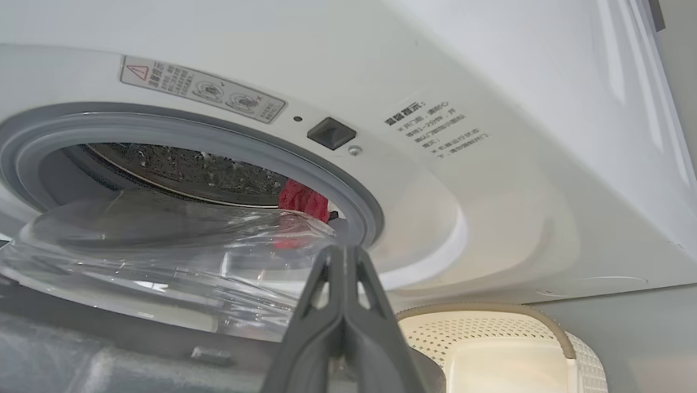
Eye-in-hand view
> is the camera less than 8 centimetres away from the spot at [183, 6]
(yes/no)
no
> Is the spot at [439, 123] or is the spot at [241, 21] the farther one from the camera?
spot at [439, 123]
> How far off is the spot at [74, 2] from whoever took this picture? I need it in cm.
15.1
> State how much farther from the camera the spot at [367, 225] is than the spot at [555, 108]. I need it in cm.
12.6
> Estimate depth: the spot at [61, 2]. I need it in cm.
15.0
